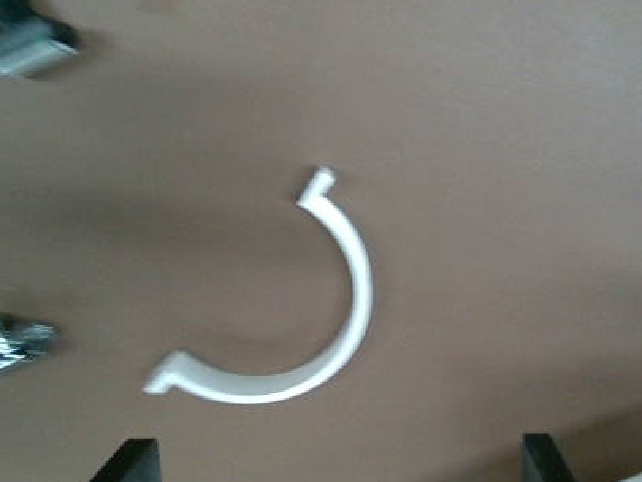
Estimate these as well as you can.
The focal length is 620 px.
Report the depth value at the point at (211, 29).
It's roughly 38.1 cm from the lens.
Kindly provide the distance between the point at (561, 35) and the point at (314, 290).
Around 23.5 cm.
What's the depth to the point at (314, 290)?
It's 43.0 cm away.
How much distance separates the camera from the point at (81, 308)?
I'd say 43.9 cm.
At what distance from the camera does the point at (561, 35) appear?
37.4 cm.
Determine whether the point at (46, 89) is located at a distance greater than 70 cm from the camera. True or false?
False.
